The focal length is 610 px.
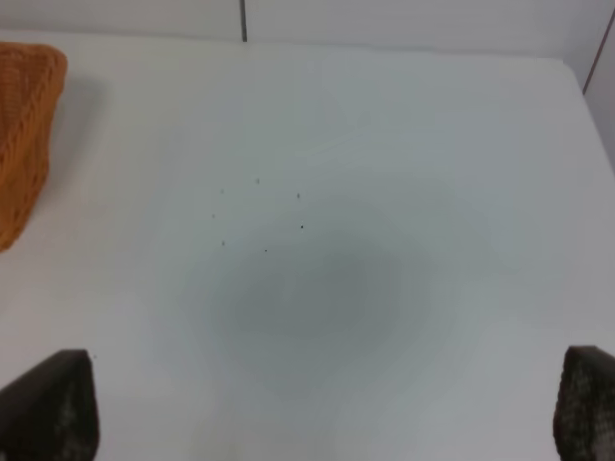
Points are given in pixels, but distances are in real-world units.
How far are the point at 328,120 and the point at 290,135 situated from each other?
4.4cm

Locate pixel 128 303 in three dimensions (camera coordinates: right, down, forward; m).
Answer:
(-0.135, 0.055, 0.461)

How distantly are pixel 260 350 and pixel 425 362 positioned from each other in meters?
0.12

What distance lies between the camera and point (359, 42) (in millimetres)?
700

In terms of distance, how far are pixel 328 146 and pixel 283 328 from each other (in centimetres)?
20.8

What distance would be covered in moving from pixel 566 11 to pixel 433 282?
37.5cm

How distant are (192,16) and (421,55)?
26.0 centimetres

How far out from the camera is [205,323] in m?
0.45

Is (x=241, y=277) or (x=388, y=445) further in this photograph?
(x=241, y=277)

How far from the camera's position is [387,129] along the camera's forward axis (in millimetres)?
600

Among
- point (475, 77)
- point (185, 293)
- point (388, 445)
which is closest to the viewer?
point (388, 445)

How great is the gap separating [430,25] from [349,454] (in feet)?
1.58

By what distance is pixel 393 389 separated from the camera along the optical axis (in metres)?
0.42

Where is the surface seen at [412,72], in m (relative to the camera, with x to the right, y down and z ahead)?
(0.114, -0.172, 0.666)

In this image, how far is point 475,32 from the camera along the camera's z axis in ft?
2.24

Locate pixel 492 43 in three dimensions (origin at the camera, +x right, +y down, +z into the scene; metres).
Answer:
(0.207, -0.210, 0.690)

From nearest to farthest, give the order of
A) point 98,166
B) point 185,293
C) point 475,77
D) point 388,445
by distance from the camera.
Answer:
point 388,445 < point 185,293 < point 98,166 < point 475,77

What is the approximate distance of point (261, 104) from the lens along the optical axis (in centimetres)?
62.4

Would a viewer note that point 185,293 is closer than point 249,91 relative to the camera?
Yes

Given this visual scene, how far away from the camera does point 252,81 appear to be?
650mm

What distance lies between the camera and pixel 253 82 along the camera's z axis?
64.9 cm

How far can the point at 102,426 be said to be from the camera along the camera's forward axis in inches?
15.63

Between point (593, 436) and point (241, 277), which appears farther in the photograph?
point (241, 277)
